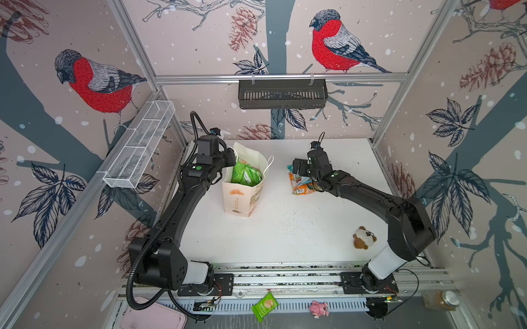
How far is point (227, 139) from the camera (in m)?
1.257
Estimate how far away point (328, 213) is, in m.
0.933
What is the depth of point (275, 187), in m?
1.012
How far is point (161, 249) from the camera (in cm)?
39.8
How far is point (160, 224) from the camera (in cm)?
43.9
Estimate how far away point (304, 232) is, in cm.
87.3
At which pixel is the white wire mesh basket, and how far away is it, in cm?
(159, 113), 93.4 cm
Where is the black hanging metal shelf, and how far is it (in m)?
(266, 95), 1.068 m
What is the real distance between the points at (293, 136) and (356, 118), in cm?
37.9
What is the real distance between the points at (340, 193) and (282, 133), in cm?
68.7
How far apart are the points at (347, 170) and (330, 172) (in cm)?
44.3
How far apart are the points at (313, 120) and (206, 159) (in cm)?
75.9
